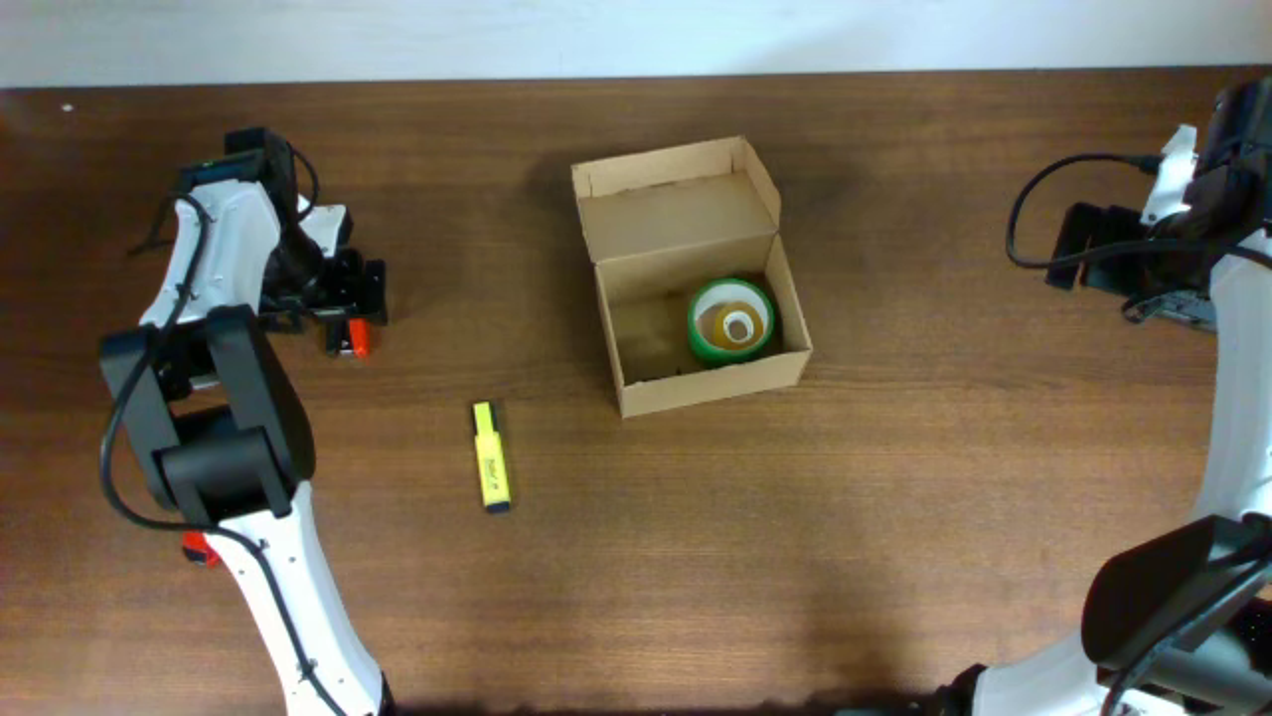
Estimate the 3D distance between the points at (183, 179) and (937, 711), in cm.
72.9
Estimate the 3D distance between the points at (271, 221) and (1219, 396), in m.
0.656
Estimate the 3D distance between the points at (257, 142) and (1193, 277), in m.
0.752
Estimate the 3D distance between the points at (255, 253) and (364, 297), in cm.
23.1
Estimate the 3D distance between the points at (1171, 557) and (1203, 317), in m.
0.311
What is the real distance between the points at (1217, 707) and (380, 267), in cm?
76.9
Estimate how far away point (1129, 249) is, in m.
0.684
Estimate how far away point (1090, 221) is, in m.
0.714
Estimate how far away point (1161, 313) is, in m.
0.696
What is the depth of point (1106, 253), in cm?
69.1
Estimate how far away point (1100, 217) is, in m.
0.703
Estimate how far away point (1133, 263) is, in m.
0.674
